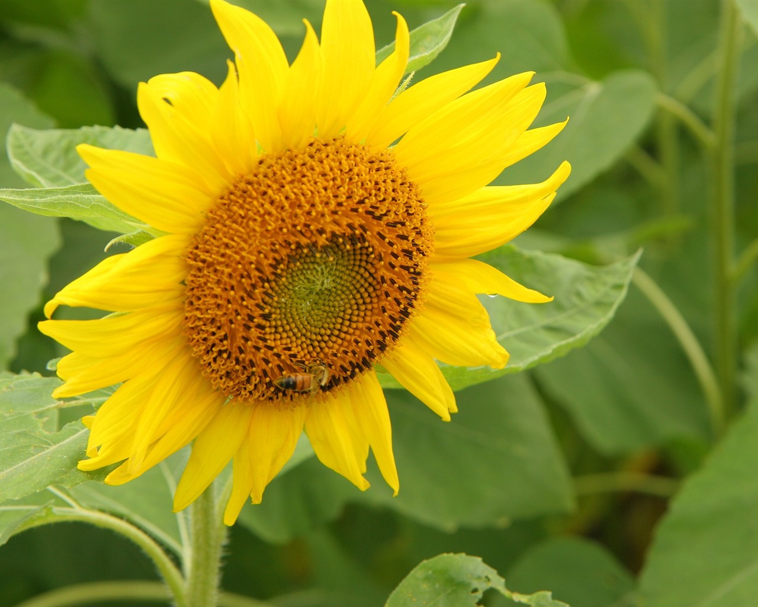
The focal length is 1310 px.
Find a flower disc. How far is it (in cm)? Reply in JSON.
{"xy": [305, 268], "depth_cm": 30.4}
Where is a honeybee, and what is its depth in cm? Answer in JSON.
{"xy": [305, 379], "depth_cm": 30.1}
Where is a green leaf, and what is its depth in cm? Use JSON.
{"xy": [549, 318], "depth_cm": 35.7}
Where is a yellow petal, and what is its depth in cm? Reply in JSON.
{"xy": [469, 139], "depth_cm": 30.4}
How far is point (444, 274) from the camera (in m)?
0.32
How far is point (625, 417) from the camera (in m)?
0.52
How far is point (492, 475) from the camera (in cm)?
45.0
